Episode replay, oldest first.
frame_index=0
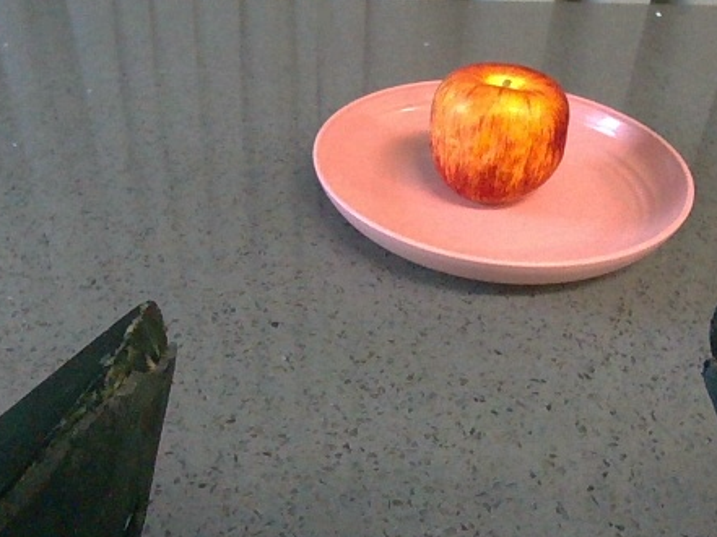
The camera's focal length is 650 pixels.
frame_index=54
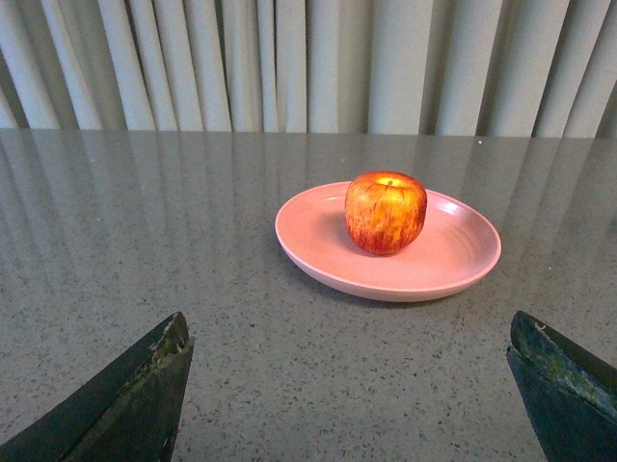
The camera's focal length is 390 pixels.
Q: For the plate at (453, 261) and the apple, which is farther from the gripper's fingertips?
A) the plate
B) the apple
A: A) the plate
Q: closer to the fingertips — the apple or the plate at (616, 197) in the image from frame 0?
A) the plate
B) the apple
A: B) the apple
